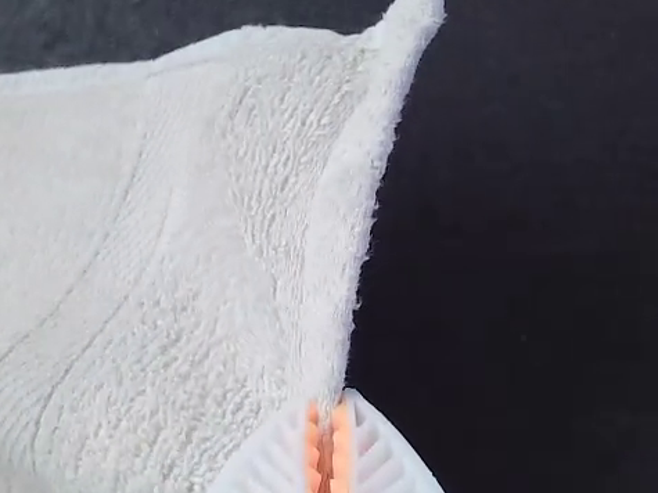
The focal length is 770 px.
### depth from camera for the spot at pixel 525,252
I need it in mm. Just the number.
188

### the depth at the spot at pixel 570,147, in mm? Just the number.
193

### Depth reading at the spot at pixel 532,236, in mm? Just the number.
189

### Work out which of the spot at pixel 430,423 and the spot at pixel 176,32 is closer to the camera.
spot at pixel 430,423

